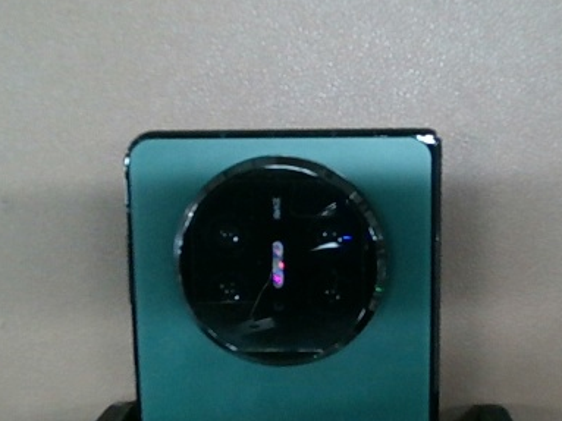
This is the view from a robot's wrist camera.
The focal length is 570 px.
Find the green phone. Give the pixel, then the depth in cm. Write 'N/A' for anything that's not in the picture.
x=285, y=346, 13 centimetres
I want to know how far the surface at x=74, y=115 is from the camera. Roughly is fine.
14 centimetres
